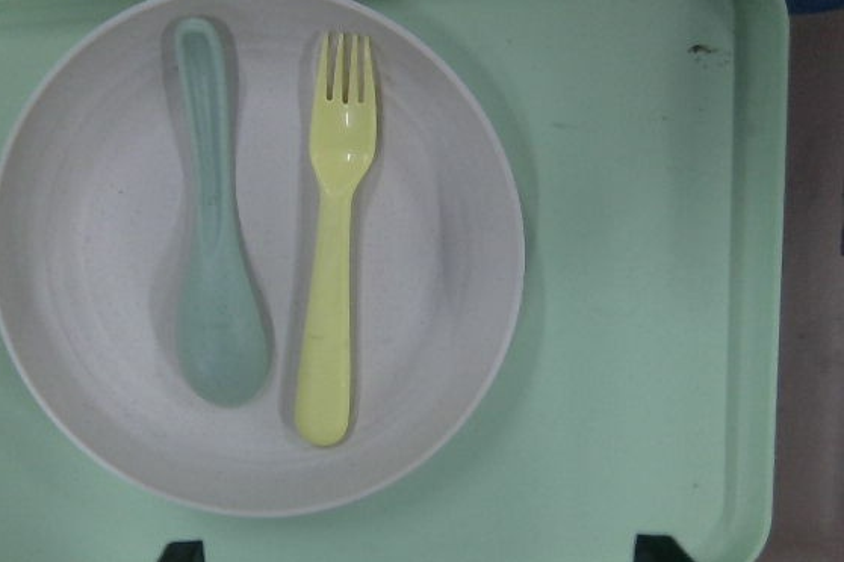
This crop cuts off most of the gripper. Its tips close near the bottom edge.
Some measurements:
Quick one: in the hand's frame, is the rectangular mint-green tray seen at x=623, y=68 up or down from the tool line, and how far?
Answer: Up by 0.138 m.
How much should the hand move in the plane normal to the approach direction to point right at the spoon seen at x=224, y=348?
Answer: Left by 0.070 m and up by 0.026 m.
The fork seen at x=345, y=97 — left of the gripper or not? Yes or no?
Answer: Yes.
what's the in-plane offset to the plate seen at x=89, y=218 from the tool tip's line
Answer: Left by 0.122 m and up by 0.079 m.
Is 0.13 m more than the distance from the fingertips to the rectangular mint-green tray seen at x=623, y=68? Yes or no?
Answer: No.
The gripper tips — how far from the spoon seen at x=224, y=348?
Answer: 0.150 m.
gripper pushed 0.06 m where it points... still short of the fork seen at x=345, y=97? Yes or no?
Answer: Yes.
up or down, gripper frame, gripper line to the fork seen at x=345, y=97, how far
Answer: Up by 0.125 m.
